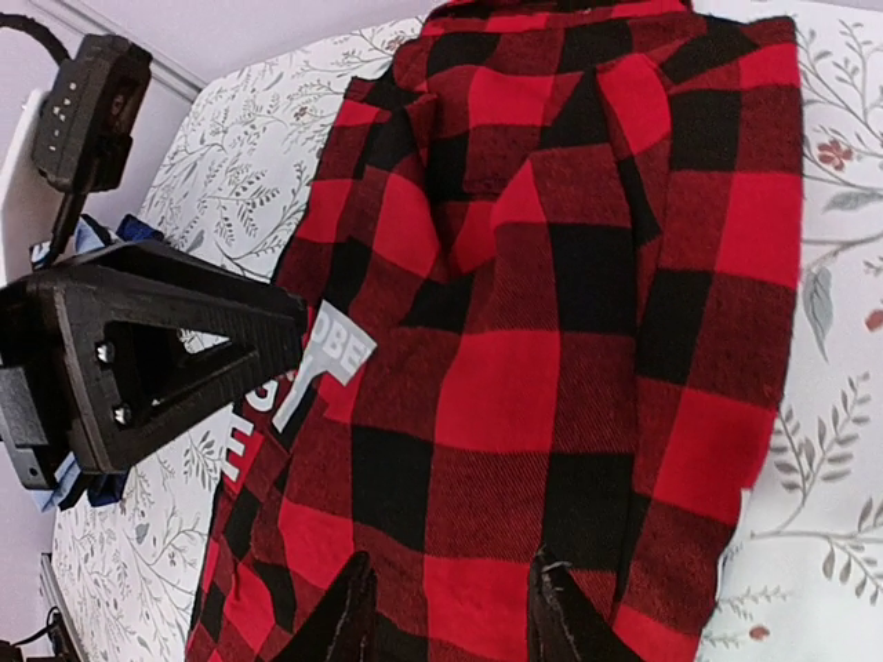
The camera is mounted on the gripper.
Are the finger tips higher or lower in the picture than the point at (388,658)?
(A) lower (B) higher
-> (B)
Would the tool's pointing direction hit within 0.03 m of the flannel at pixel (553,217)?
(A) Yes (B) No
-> (B)
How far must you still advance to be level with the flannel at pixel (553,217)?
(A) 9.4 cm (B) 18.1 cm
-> (A)
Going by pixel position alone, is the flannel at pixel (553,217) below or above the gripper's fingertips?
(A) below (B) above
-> (B)
